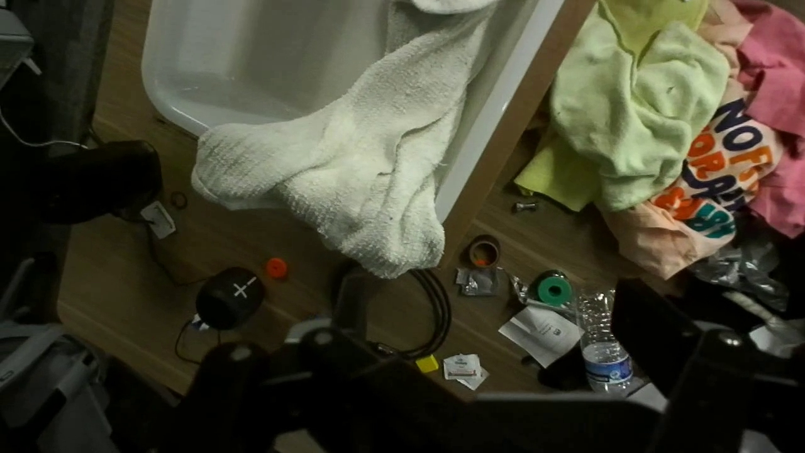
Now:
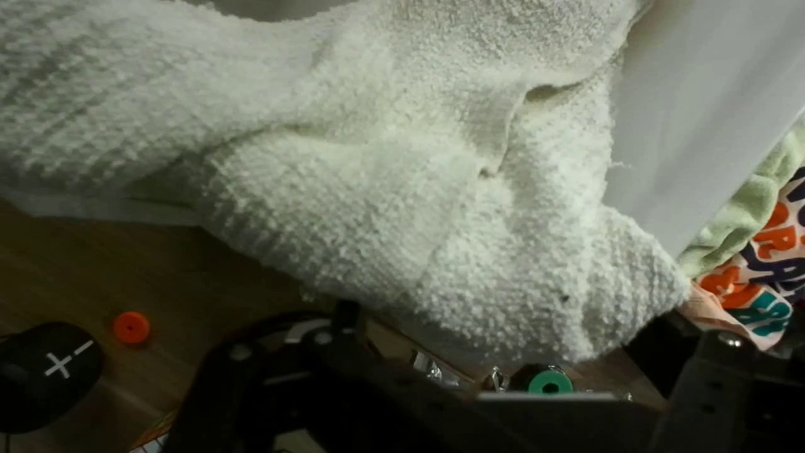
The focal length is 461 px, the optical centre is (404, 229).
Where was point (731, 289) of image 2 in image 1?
[677, 205]
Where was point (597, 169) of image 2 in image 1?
[430, 165]
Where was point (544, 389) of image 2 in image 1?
[550, 290]
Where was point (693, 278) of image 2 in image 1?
[646, 199]
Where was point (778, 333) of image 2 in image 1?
[731, 235]
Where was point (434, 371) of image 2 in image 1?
[471, 283]
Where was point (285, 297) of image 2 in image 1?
hidden
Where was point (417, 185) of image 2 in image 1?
[353, 183]
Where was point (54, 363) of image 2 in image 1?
[238, 289]
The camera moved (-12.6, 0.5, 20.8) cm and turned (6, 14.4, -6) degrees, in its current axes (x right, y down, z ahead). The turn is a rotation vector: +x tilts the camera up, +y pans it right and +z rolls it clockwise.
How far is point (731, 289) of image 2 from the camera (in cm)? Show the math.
Match in image 1: (677, 205)
Lens distortion: small
With the camera's turn undone = (677, 205) rotated by (-6, -14.4, 6) degrees = (537, 274)
Parallax in x = 537 − 731 = -194 px
Pixels from centre = 537 − 404 = 133 px
Depth = (focal length × move right − pixels from centre × move ahead) ÷ parallax = (461 × (-12.6) − 133 × 20.8) ÷ (-194) = (-5808.6 − 2766.4) ÷ (-194) = -8575 ÷ (-194) = 44.2 cm
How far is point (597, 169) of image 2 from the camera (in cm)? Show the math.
Match in image 1: (430, 165)
Lens distortion: small
With the camera's turn undone = (430, 165) rotated by (-6, -14.4, 6) degrees = (317, 210)
Parallax in x = 317 − 597 = -280 px
Pixels from centre = 317 − 404 = -87 px
Depth = (focal length × move right − pixels from centre × move ahead) ÷ parallax = (461 × (-12.6) − (-87) × 20.8) ÷ (-280) = (-5808.6 − (-1809.6)) ÷ (-280) = -3999 ÷ (-280) = 14.3 cm
